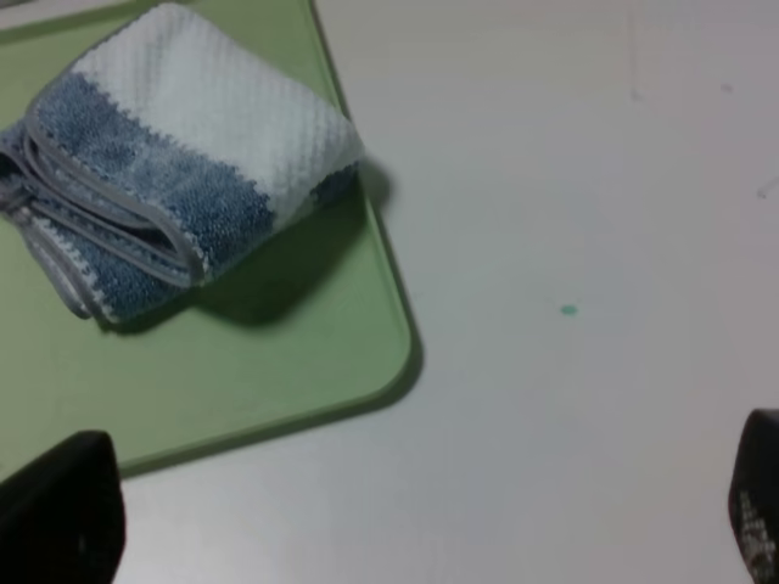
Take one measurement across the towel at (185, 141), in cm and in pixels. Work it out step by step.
True size ~ 16.5 cm
Endpoints: (28, 246), (284, 77)
Size in the image = sqrt((284 - 28)**2 + (246 - 77)**2) = 307 px
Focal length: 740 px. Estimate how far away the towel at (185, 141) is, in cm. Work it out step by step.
Depth = focal length * true size / size in the image = 740 * 16.5 / 307 = 39.8 cm
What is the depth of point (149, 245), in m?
0.37
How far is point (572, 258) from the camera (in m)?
0.40
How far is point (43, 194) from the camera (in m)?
0.39
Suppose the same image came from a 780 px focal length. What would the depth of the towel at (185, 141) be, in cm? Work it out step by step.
Depth = focal length * true size / size in the image = 780 * 16.5 / 307 = 41.9 cm
